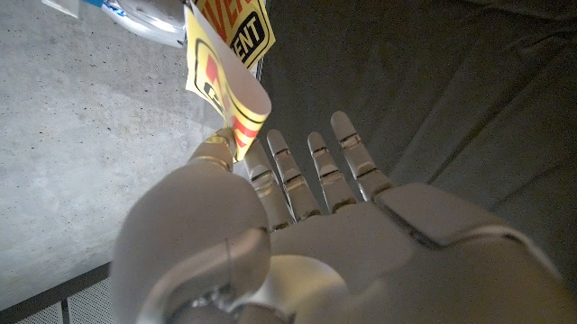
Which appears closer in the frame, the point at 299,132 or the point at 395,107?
the point at 395,107

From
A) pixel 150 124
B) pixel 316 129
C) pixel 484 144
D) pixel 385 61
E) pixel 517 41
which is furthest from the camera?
pixel 150 124

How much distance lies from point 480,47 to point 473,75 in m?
0.04

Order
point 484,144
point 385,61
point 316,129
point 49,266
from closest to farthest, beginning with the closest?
point 484,144, point 385,61, point 316,129, point 49,266

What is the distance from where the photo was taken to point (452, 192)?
17.38 inches

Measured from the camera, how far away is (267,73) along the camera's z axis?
0.86 metres

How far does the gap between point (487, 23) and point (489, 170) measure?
0.800 ft

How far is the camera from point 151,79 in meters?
0.73

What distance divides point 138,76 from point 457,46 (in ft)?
2.96

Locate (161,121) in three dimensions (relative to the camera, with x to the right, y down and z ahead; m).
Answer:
(-0.518, -0.180, 0.850)

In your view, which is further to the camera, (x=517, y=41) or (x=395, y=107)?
(x=395, y=107)

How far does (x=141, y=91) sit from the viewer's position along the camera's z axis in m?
0.74

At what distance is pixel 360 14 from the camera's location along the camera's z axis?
0.52 m

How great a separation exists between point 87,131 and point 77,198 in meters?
0.31

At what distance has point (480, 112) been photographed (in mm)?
382

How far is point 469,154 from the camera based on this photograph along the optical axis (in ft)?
1.33

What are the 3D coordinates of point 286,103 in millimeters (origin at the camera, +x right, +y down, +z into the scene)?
(8, -237, 805)

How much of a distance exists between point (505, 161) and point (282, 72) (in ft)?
2.20

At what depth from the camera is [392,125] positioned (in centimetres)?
50.9

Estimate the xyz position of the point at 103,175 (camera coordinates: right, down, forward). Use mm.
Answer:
(-756, 30, 839)

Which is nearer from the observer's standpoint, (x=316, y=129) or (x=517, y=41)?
(x=517, y=41)

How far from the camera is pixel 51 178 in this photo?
731 mm

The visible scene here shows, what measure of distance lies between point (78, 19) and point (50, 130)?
13.34 inches
